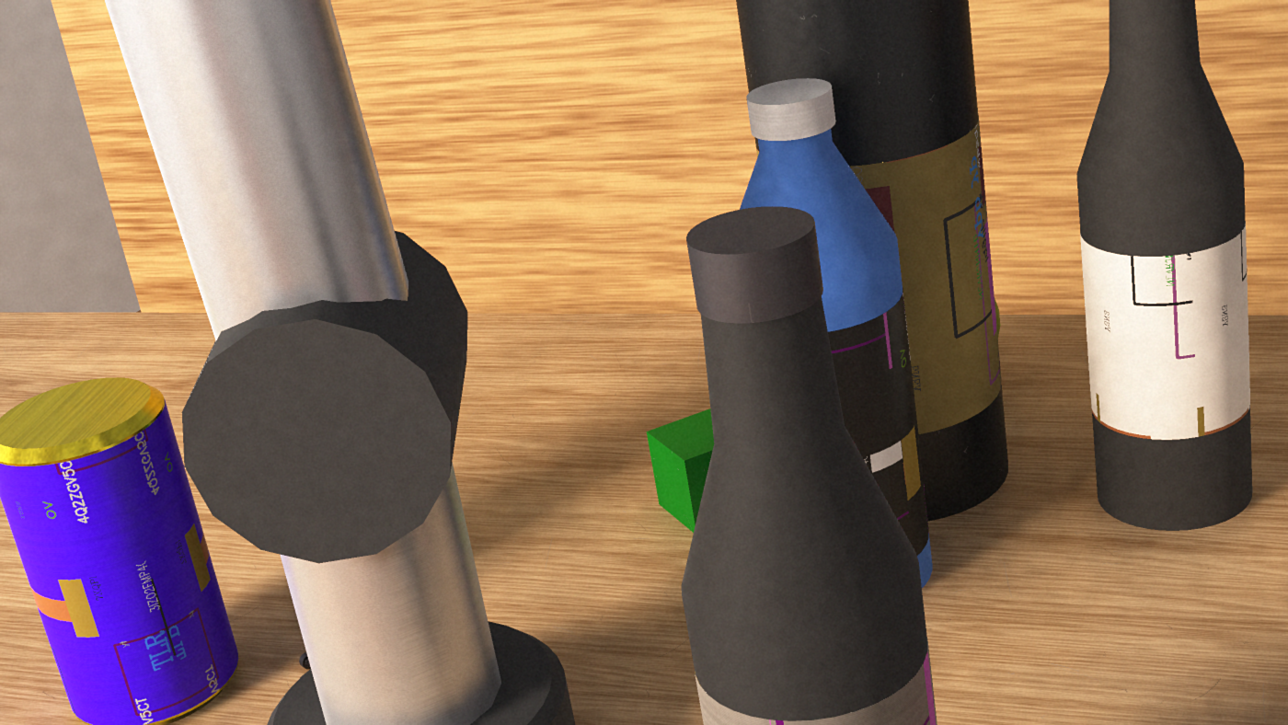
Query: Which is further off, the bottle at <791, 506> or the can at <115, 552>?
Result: the can
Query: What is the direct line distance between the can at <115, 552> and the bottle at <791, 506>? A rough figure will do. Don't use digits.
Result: thirty-three centimetres
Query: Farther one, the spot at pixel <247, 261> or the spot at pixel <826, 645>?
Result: the spot at pixel <247, 261>
